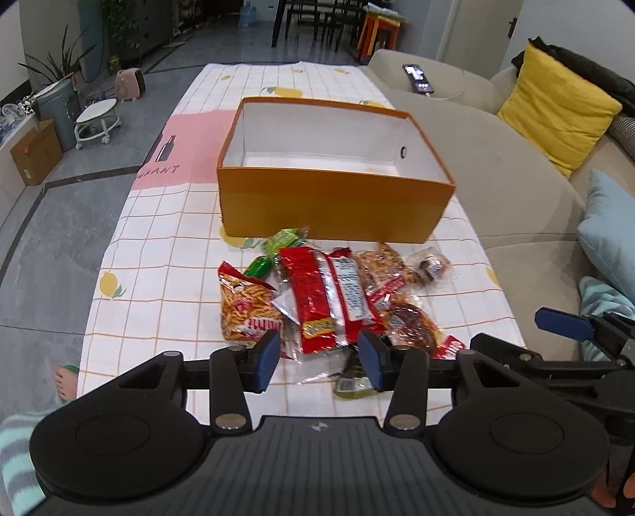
Are the camera and the beige sofa at pixel (x=496, y=166) more than 0.44 metres apart? (yes/no) Yes.
Locate a big red bag and estimate the distance from the camera (metres). (x=326, y=296), 0.29 metres
Which is nearer in depth, the point at (x=124, y=157) or the phone? The phone.
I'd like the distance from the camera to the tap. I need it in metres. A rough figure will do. Not found.
If you measured straight from the point at (x=301, y=297) to the point at (x=349, y=168) with a ruler, what would you get in metres? A rough figure will do. Approx. 0.32 metres.
Does the white stool or the point at (x=366, y=100) sit farther from the camera? The white stool.
